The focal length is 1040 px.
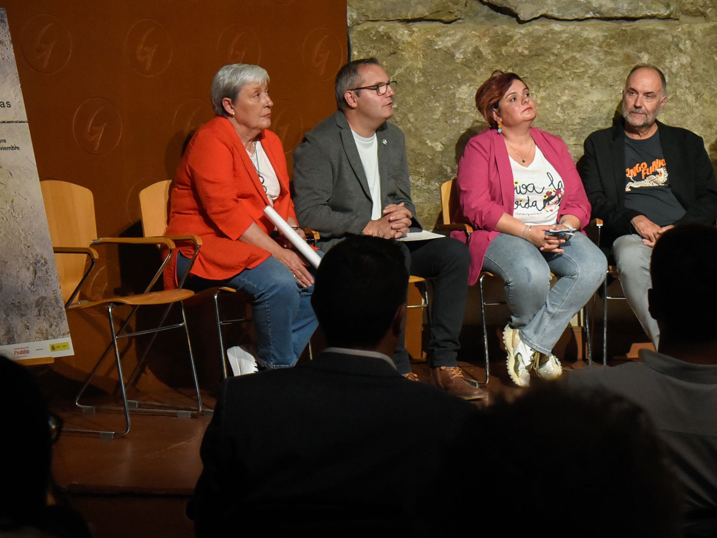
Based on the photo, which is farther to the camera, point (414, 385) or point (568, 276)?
point (568, 276)

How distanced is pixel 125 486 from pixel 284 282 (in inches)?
45.3

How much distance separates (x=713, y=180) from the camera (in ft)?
14.4

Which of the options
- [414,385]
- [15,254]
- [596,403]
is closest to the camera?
[596,403]

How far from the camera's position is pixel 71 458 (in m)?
3.16

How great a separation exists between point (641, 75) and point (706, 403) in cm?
298

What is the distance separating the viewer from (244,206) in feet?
12.7

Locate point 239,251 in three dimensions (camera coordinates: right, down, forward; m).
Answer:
(-0.43, -0.06, 3.76)

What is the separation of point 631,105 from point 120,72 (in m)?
2.11

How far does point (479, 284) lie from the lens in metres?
4.49

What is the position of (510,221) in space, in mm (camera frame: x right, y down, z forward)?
(603, -189, 4108)

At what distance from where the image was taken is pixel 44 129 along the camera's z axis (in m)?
3.97

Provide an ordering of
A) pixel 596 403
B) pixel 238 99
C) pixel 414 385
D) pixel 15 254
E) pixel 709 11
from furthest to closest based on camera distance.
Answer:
pixel 709 11, pixel 238 99, pixel 15 254, pixel 414 385, pixel 596 403

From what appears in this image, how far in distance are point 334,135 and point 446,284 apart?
750mm

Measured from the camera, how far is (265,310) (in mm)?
3727

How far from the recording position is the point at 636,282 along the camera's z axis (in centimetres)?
411

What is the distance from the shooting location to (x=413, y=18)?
4.72 metres

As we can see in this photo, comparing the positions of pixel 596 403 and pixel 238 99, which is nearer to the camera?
pixel 596 403

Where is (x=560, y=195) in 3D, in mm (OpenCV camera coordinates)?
(849, -310, 4322)

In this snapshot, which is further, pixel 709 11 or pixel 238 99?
pixel 709 11

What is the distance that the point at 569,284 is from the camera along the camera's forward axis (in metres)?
4.06

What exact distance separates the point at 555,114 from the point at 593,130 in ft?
0.64

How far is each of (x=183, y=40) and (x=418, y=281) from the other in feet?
4.60
